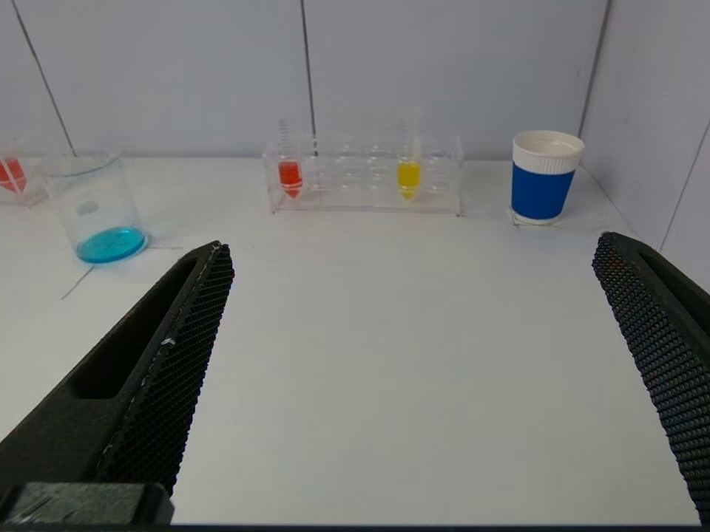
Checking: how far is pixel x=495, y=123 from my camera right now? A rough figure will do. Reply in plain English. The picture puts pixel x=495, y=123 at a depth of 28 inches.
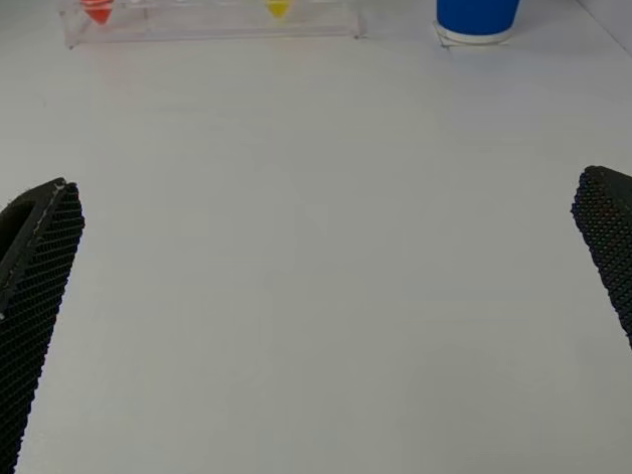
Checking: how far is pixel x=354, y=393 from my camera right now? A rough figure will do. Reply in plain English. The picture puts pixel x=354, y=393 at a depth of 10 inches.
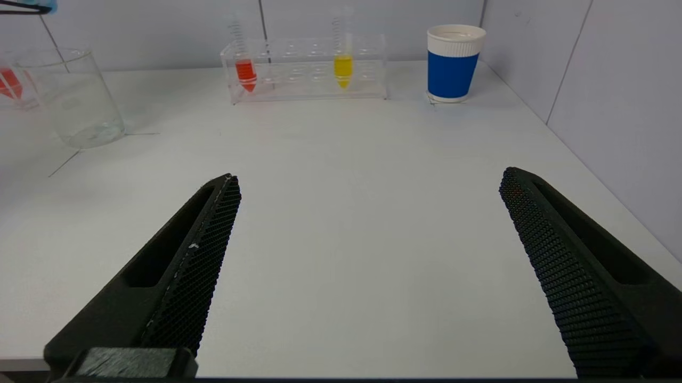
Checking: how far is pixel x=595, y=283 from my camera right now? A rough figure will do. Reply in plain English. The picture puts pixel x=595, y=283 at a depth of 3 inches.
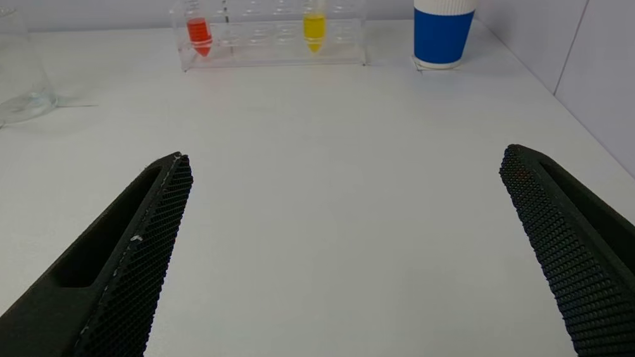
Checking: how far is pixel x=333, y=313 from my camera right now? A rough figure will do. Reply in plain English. The picture puts pixel x=333, y=313 at a depth of 10 inches.
